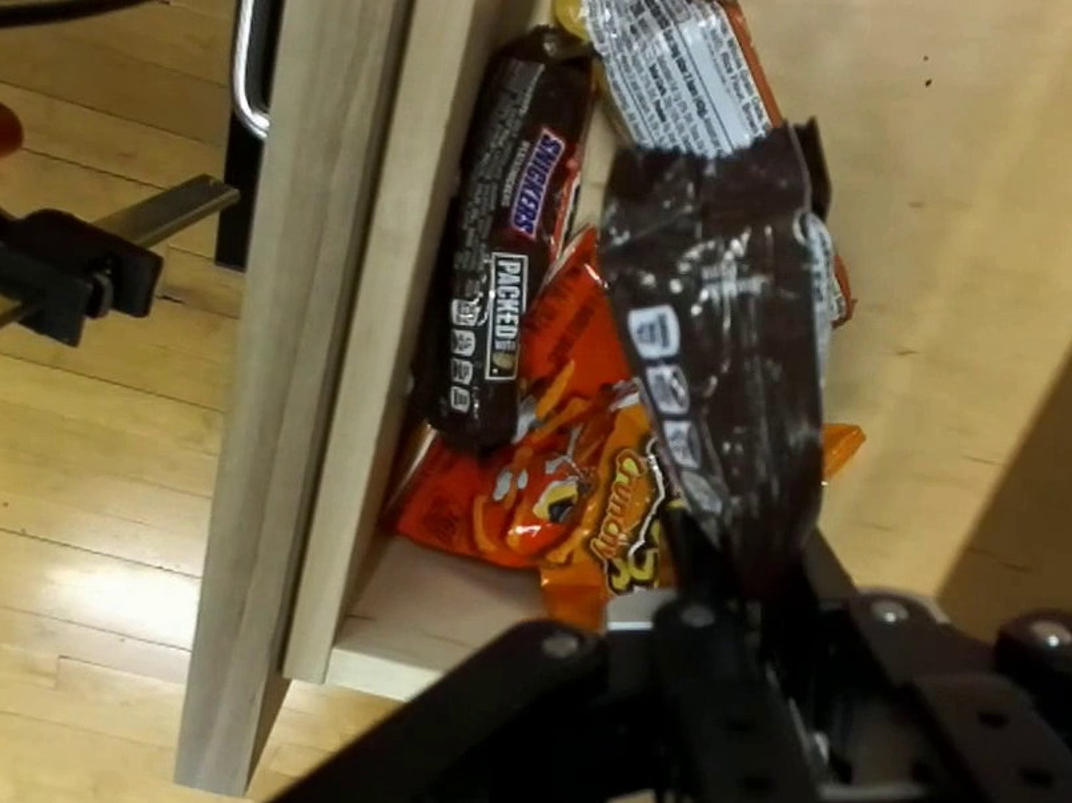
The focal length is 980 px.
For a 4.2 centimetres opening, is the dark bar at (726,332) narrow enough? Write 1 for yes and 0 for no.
1
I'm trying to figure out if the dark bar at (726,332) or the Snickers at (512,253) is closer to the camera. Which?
The dark bar is the nearer one.
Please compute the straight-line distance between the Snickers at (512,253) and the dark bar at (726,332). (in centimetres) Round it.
Around 17 centimetres.
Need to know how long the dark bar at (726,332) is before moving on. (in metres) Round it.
close to 0.05 metres
